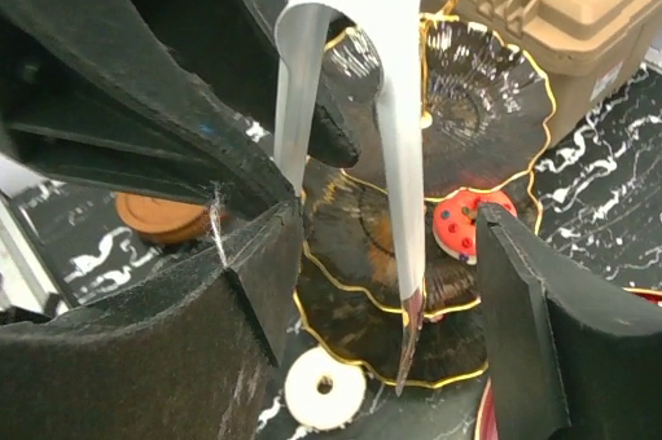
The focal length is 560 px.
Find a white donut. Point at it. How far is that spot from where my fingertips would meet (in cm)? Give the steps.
Where the fingertips would meet: at (384, 213), depth ≈ 14.9 cm
White donut: at (323, 405), depth ≈ 47.8 cm
Forward = object depth − fingertip depth = 47.8 − 14.9 = 32.9 cm
Right of the fingertips ≈ -7.0 cm
Down from the fingertips ≈ 20.4 cm
Straight-line distance = √(forward² + right² + down²) = √(32.9² + (-7.0)² + 20.4²) = 39.3 cm
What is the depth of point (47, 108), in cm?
13.4
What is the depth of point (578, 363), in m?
0.06
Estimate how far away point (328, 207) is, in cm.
45.1
